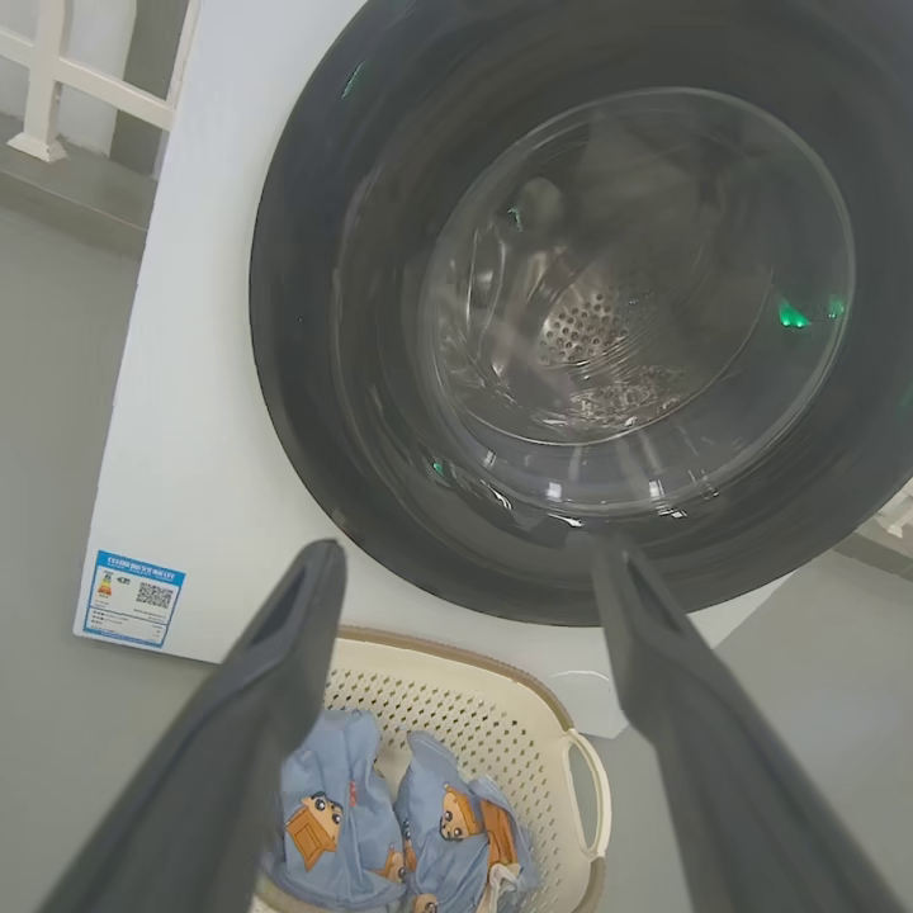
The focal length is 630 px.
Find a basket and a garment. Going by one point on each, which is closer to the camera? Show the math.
Basket: pixel (433, 689), depth ≈ 58.5 cm
Garment: pixel (462, 832), depth ≈ 51.4 cm
Depths: 51.4 < 58.5
Answer: garment
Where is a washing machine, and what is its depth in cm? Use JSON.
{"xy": [602, 258], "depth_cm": 43.5}
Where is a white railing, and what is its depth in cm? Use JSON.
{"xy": [33, 52], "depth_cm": 88.9}
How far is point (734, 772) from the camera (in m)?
0.070
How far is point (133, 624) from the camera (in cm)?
53.1
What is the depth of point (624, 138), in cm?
36.9
